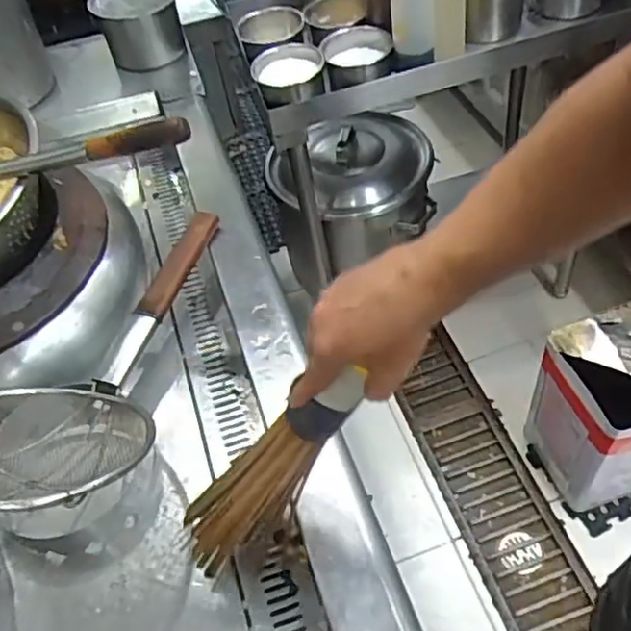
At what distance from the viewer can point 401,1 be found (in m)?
1.00

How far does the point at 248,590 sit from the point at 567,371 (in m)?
0.77

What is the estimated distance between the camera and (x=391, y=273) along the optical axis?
0.44 meters

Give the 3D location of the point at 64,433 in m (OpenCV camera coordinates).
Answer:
(-0.295, 0.139, 0.776)

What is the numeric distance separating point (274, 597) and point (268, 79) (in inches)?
31.96

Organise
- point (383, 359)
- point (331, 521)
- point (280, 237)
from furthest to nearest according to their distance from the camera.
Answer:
point (280, 237) > point (331, 521) > point (383, 359)

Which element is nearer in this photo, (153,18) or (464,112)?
(153,18)

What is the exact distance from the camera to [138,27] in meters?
1.11

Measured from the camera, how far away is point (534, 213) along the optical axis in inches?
15.69

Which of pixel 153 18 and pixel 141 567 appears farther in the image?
pixel 153 18

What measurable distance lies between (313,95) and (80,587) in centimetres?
77.9

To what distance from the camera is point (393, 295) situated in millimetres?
432

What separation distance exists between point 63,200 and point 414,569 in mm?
991

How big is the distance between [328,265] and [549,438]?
61.6cm

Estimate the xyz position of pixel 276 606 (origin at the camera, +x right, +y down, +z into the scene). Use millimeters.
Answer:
(-38, 289, 642)

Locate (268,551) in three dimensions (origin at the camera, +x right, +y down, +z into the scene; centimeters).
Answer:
(-4.9, 24.9, 68.4)

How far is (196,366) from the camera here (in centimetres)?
84.1

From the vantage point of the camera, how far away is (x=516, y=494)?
56.11 inches

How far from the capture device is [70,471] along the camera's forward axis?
0.71 m

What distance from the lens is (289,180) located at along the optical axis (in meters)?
1.40

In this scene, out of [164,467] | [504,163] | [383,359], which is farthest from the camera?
[164,467]

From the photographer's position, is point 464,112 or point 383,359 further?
point 464,112

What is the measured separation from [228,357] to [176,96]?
1.692 ft
